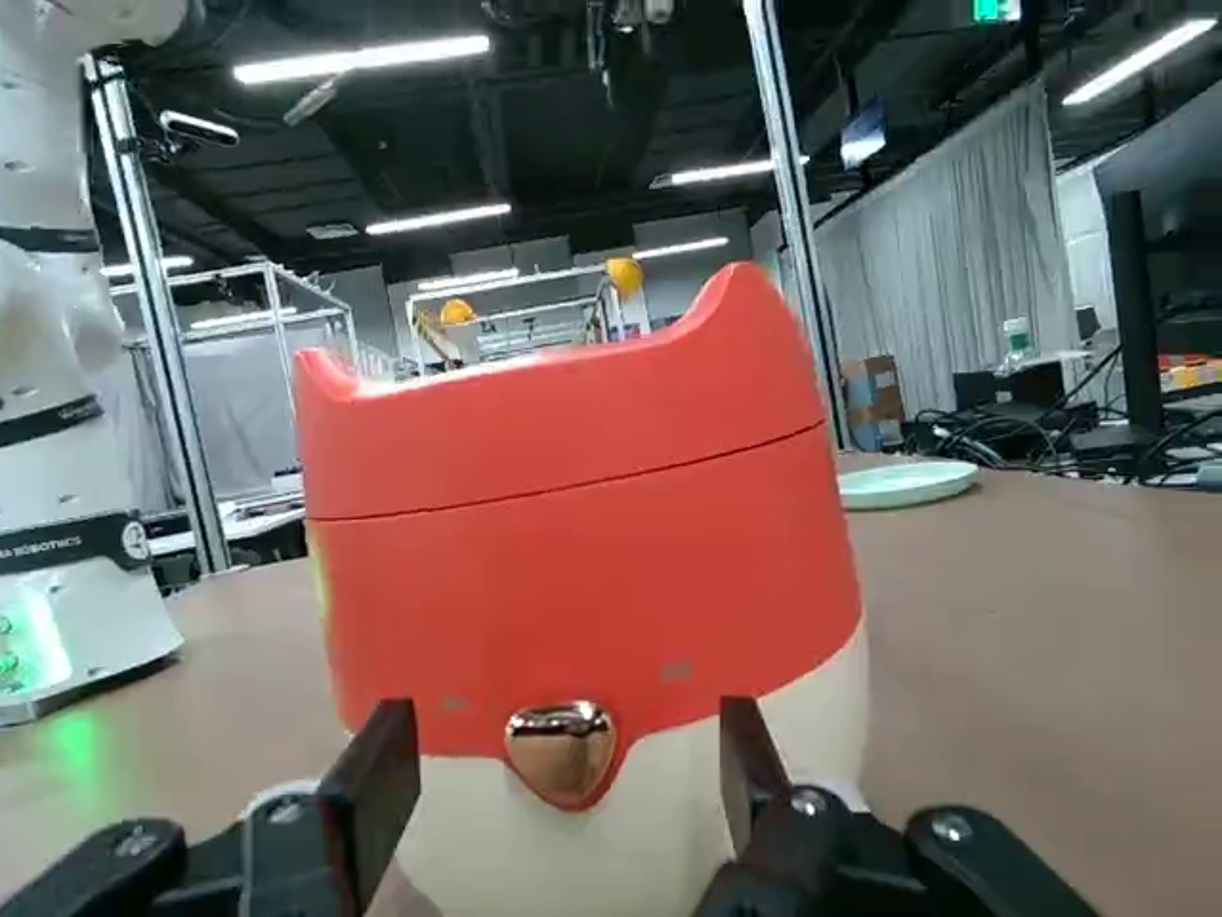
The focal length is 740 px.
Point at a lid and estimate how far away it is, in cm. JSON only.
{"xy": [571, 432], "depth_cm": 17.0}
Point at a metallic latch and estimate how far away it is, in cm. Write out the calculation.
Position in the image: (562, 749)
Edges: (506, 754), (615, 754)
Apparent size = 615 - 506 = 109 px
Real size ~ 2.5 cm
Depth = focal length * real size / apparent size = 740 * 2.5 / 109 = 17.0 cm
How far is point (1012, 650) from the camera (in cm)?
38.6
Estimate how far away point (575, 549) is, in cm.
17.1
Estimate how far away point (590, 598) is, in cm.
17.2
